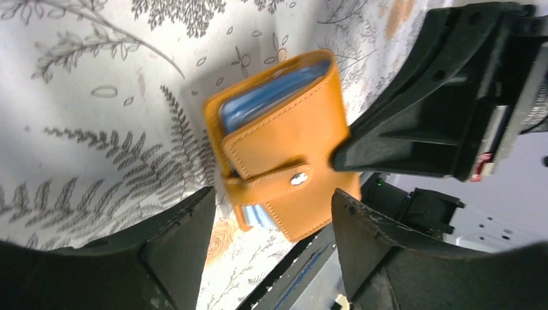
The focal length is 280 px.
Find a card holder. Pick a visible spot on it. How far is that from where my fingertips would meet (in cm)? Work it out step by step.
Where the fingertips would meet: pixel (271, 193), depth ≈ 14.9 cm
Card holder: pixel (274, 148), depth ≈ 14.2 cm
Ahead = object depth − fingertip depth = 14.2 − 14.9 = -0.7 cm
Right of the fingertips ≈ 0.2 cm
Down from the fingertips ≈ -2.4 cm
Total distance = √(ahead² + right² + down²) = √((-0.7)² + 0.2² + (-2.4)²) = 2.5 cm
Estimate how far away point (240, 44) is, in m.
0.141
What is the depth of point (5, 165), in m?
0.085
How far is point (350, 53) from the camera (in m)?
0.246
